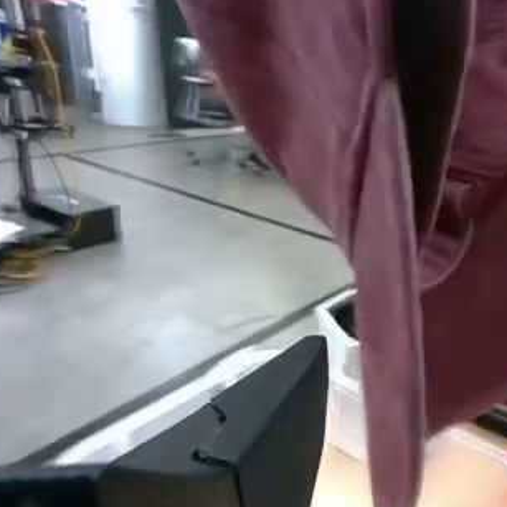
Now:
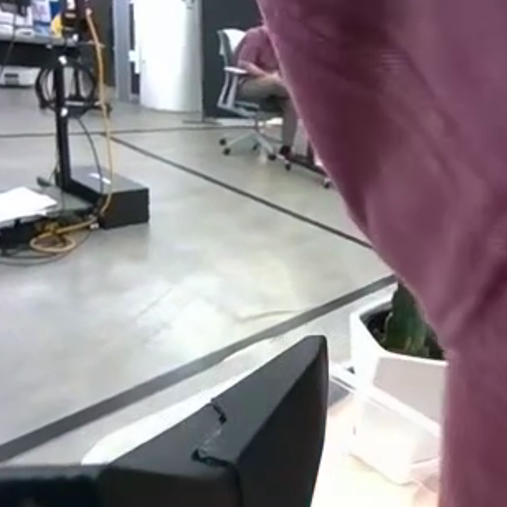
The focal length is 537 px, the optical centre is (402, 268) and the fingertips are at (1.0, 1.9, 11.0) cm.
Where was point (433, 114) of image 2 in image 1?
[304, 90]
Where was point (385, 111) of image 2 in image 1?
[285, 90]
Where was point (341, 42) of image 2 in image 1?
[243, 37]
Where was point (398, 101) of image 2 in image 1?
[291, 81]
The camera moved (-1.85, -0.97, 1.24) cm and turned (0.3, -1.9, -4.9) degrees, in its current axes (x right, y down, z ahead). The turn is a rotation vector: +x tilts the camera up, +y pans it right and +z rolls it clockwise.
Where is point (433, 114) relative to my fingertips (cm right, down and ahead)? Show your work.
In image 1: (304, 90)
Lens distortion: small
Corrected for the turn = (304, 90) rotated by (-0.3, 1.9, 4.9) degrees = (338, 87)
Parallax in x = 338 - 433 = -95 px
Pixels from centre = 338 - 402 = -64 px
Depth = (focal length × move right - pixels from centre × move ahead) / parallax = (537 × (-1.85) - (-64) × 1.24) / (-95) = (-993.45 - (-79.36)) / (-95) = -914.09 / (-95) = 9.6 cm
Right of the camera = (x - centre x) × depth / focal length = (433 - 402) × 9.6 / 537 = 0.6 cm
Down from the camera = (y - centre y) × depth / focal length = (114 - 268) × 9.6 / 537 = -2.8 cm
From the fingertips = (right, down, depth) - fingertips = (0.6, -2.8, 9.6) - (1.0, 1.9, 11.0) = (-0.4, -4.7, -1.4) cm
Between the fingers? no
